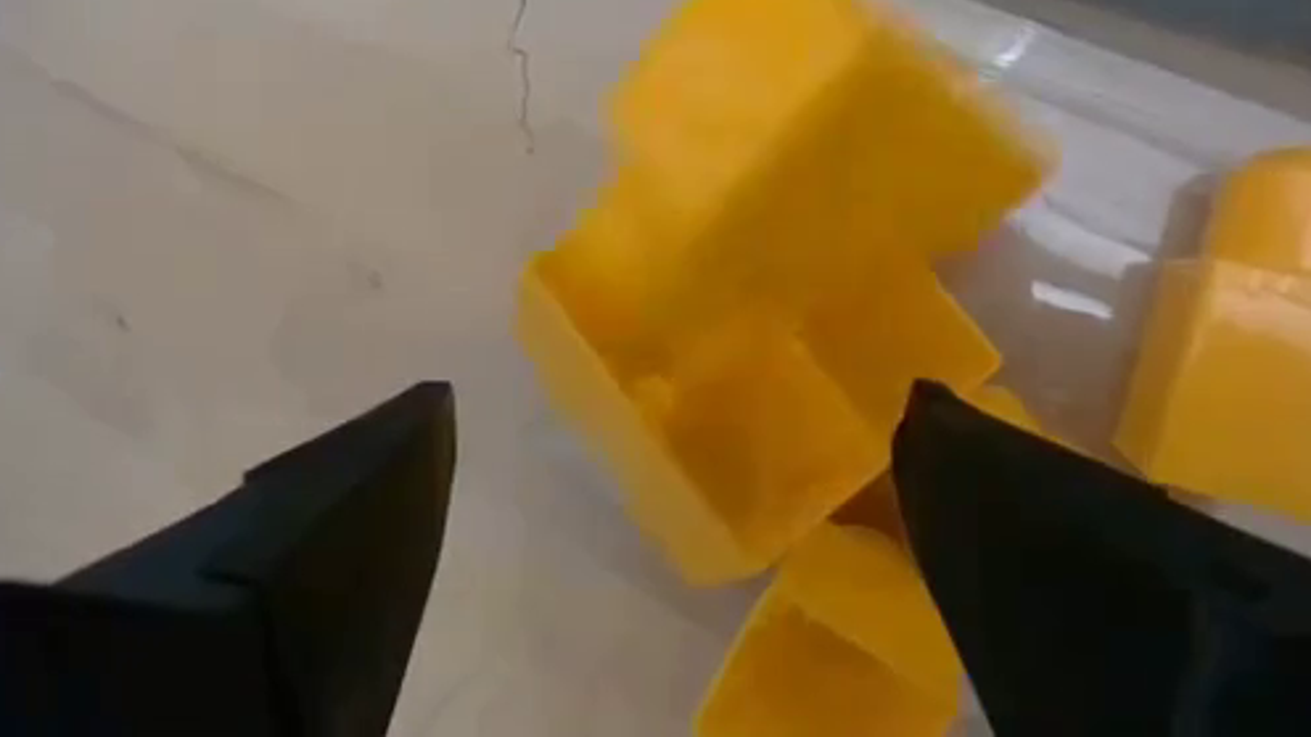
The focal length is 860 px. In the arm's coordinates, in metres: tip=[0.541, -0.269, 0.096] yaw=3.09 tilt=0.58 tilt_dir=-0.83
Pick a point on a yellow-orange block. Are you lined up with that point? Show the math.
Yellow-orange block: pixel (1288, 379)
Going straight down, the gripper lands at: (769, 382)
Gap right in the picture ≈ 0.077 m
Gap up in the picture ≈ 0.003 m
Picture right, in the arm's axes = (cos(yaw), sin(yaw)) = (cos(3.09), sin(3.09)) = (-0.999, 0.052)
Picture up, in the arm's axes = (-sin(yaw), cos(yaw)) = (-0.052, -0.999)
Move = gap right × picture right + gap up × picture up = 0.077 × (-0.999, 0.052) + 0.003 × (-0.052, -0.999) = (-0.077, 0.001) m
New position = tip + move = (0.541, -0.269) + (-0.077, 0.001) = (0.464, -0.268) m
Length of the move = √((-0.077)² + 0.001²) = 0.077 m
Lined up (within 0.02 m)? 0.077 ≥ 0.02, so no
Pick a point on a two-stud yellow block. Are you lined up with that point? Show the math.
Two-stud yellow block: pixel (741, 315)
Going straight down, the gripper lands at: (769, 382)
Gap right in the picture ≈ -0.003 m
Gap up in the picture ≈ 0.012 m
Picture right, in the arm's axes = (cos(yaw), sin(yaw)) = (cos(3.09), sin(3.09)) = (-0.999, 0.052)
Picture up, in the arm's axes = (-sin(yaw), cos(yaw)) = (-0.052, -0.999)
Move = gap right × picture right + gap up × picture up = -0.003 × (-0.999, 0.052) + 0.012 × (-0.052, -0.999) = (0.002, -0.012) m
New position = tip + move = (0.541, -0.269) + (0.002, -0.012) = (0.543, -0.281) m
Length of the move = √(0.002² + (-0.012)²) = 0.012 m
Lined up (within 0.02 m)? 0.012 < 0.02, so yes
